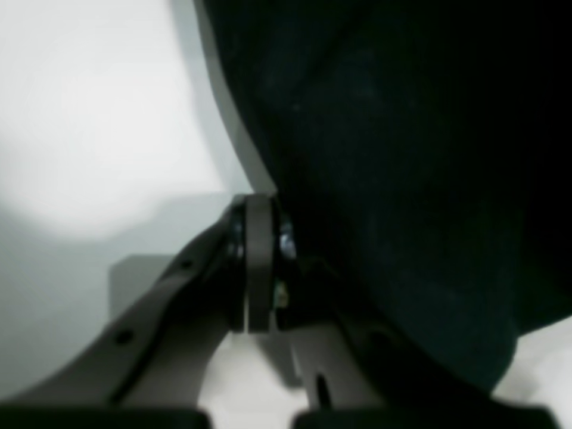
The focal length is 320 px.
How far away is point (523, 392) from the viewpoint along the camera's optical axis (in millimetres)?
138

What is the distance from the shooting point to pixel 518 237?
130mm

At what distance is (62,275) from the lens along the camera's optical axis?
11.0 cm

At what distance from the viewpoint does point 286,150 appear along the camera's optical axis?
4.10 inches

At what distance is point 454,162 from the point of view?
0.124 metres

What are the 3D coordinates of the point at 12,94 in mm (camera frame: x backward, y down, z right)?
(-101, -41, -93)

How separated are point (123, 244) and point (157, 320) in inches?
2.23

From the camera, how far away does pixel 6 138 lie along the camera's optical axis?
103 mm

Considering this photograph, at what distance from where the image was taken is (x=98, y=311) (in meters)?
0.112

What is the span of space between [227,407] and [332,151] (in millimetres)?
102

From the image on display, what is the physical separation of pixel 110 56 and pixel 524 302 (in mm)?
174

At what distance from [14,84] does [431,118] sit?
0.145 meters

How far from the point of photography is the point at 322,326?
0.246 feet

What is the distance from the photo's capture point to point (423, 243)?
12.0 centimetres

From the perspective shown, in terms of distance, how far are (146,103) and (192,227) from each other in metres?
0.045

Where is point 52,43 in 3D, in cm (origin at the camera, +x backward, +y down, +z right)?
(-10.0, -5.7, -7.8)

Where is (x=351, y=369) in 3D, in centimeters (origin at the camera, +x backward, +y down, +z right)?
(-6.2, 2.9, 1.2)

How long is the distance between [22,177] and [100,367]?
89 millimetres
